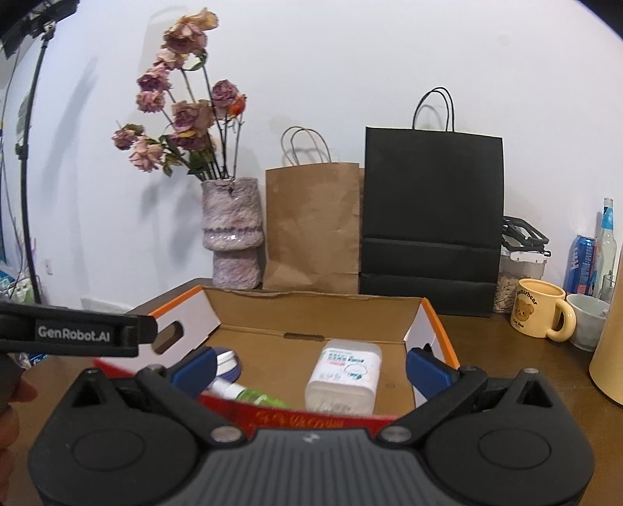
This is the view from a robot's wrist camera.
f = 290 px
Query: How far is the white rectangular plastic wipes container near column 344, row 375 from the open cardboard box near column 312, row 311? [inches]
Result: roughly 6.3 in
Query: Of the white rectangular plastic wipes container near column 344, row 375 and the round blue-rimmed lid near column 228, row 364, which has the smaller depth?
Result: Looks like the white rectangular plastic wipes container.
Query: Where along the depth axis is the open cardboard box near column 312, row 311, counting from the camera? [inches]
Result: Somewhere near 16.2 in.
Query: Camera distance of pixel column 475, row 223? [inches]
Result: Estimated at 17.5 in.
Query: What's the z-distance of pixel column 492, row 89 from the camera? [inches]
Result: That's 17.4 in.
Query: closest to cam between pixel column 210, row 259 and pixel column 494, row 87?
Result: Going with pixel column 494, row 87.
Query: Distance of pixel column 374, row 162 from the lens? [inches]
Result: Its depth is about 18.7 in.
